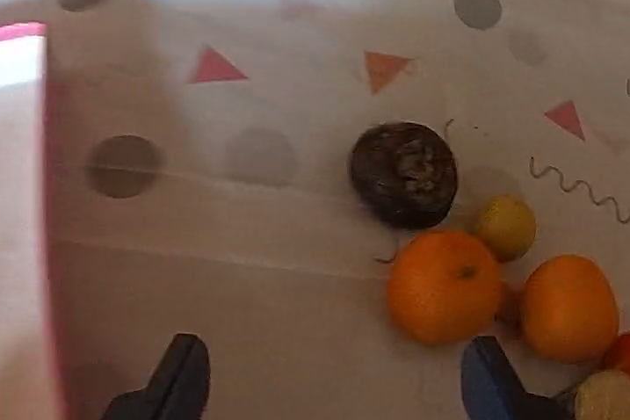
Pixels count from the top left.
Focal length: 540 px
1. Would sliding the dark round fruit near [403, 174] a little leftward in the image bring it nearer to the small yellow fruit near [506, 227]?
no
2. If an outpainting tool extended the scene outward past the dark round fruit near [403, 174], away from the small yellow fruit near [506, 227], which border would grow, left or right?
left
